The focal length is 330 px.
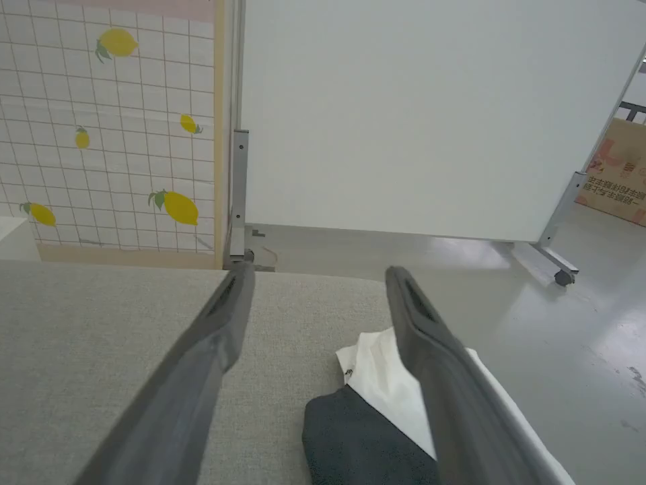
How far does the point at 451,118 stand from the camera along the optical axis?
39.18 inches

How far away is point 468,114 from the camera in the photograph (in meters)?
1.00

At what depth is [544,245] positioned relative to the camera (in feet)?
4.12

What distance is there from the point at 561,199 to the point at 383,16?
0.88 m

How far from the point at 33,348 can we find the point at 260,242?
2.966 ft

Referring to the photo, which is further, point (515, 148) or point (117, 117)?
point (515, 148)

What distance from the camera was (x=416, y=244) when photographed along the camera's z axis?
1.30 metres

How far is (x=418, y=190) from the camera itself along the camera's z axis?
1.10 meters

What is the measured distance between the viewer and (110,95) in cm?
66.4

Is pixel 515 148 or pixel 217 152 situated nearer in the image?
pixel 217 152

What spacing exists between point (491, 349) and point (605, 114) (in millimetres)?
841

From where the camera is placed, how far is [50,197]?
2.471 feet

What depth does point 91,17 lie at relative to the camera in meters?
0.59

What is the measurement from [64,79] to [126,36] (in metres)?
0.16

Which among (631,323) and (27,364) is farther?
(631,323)

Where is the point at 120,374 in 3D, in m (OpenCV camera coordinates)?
(-0.151, 0.099, 0.237)

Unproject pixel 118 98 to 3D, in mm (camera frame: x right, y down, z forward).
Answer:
(-436, -306, 670)
